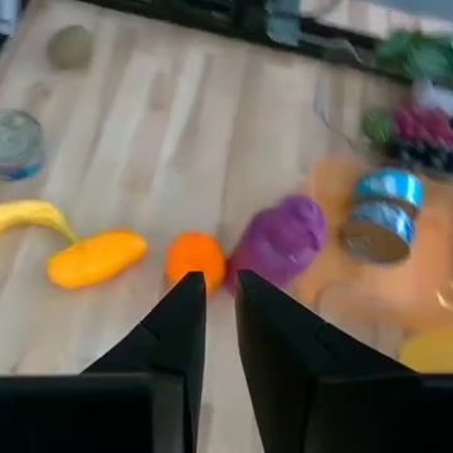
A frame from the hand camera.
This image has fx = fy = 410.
How far away does the brown kiwi sit from the point where this was shot? Answer in cm.

59.4 centimetres

Before the grasp: does the brown kiwi fit within a 10 centimetres grip aperture? (Y/N)

Y

